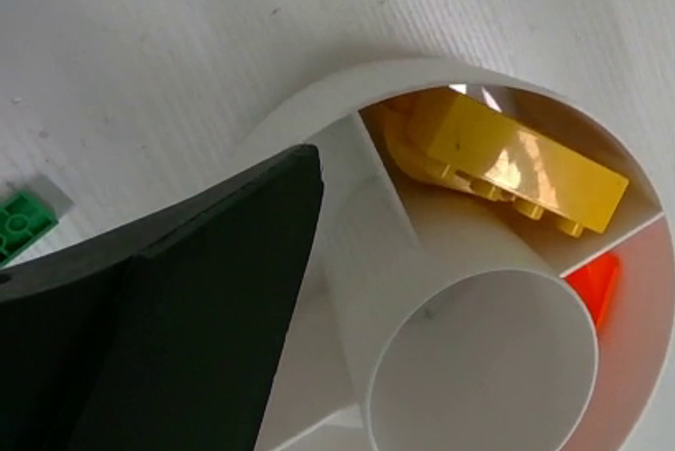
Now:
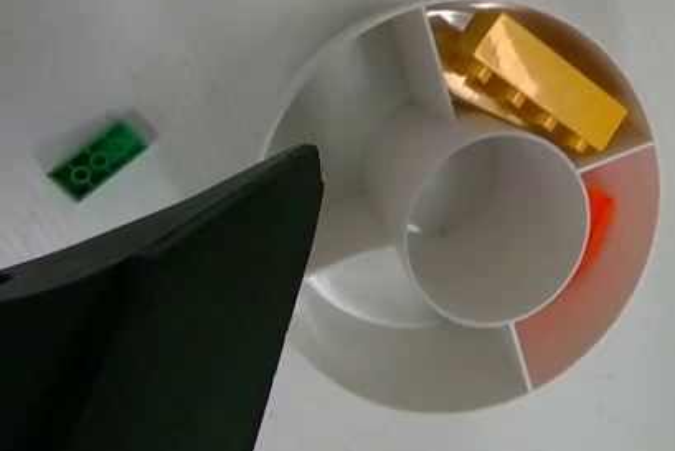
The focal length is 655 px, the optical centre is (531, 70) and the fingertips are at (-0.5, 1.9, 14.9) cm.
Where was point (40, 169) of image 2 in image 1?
out of view
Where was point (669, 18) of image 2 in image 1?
out of view
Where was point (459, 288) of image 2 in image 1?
[432, 430]
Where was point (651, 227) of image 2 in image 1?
[667, 321]
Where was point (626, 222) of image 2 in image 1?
[637, 306]
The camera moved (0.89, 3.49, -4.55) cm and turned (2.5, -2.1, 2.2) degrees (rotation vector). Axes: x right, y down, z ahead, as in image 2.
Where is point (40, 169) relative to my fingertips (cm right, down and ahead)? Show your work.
Same point in image 1: out of view, so can't triangulate
Depth ~ 25.8 cm
Right of the camera ~ -19.7 cm
Down from the camera ~ 4.0 cm
From the fingertips = (right, down, depth) - fingertips = (-19.7, 4.0, 25.8) - (-0.5, 1.9, 14.9) = (-19.2, 2.1, 10.9) cm
Between the fingers? no
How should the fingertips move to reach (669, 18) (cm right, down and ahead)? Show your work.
Same point in image 1: out of view, so can't triangulate
Depth ~ 36.1 cm
Right of the camera = (x - centre x) * depth / focal length = (669 - 531) * 36.1 / 655 = 7.6 cm
Down from the camera = (y - centre y) * depth / focal length = (18 - 70) * 36.1 / 655 = -2.9 cm
From the fingertips = (right, down, depth) - fingertips = (7.6, -2.9, 36.1) - (-0.5, 1.9, 14.9) = (8.1, -4.8, 21.2) cm
Between the fingers? no
